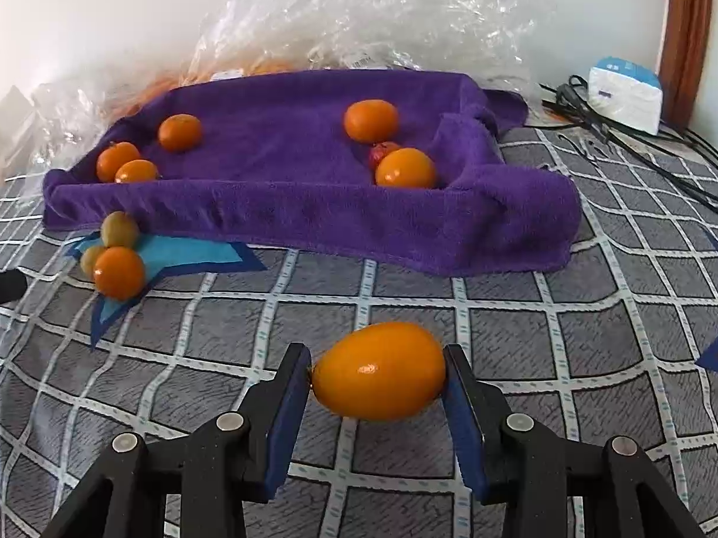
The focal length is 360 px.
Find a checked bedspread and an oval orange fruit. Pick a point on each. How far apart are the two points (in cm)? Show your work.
Checked bedspread: pixel (427, 296), depth ≈ 16.2 cm
Oval orange fruit: pixel (378, 370), depth ≈ 9.8 cm
Offset in the image plane ≈ 2.7 cm
Depth offset = 16.2 − 9.8 = 6.4 cm
Distance = √(offset in the image plane² + depth offset²) = √(2.7² + 6.4²) = 6.9 cm
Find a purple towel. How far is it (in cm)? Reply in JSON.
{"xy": [280, 167], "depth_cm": 24.5}
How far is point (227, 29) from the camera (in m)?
0.372
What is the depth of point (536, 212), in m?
0.156
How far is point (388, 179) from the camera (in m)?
0.193
